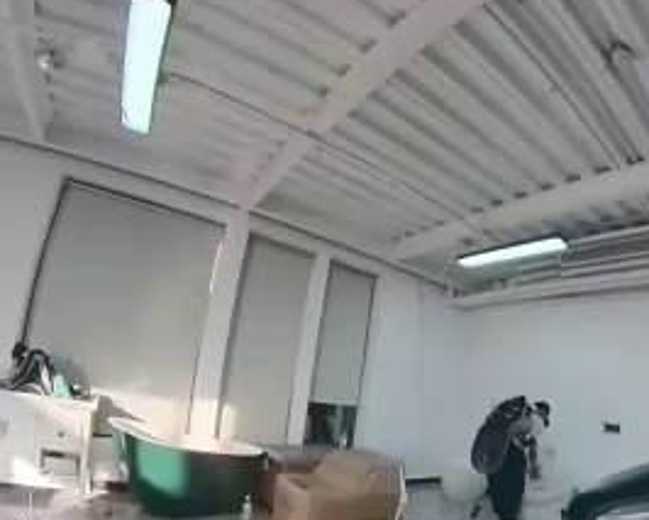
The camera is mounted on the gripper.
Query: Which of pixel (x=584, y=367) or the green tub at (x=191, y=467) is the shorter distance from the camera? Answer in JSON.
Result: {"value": "green tub at (x=191, y=467)"}
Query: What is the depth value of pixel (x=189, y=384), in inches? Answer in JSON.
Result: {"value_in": 140.3}
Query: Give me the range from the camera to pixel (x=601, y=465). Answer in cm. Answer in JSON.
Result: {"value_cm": 271.8}
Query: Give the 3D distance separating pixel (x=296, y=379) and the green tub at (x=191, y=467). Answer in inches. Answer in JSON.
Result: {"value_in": 62.8}
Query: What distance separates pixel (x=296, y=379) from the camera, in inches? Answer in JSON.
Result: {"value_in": 155.9}
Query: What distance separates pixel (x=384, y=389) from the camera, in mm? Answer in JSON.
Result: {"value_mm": 4402}
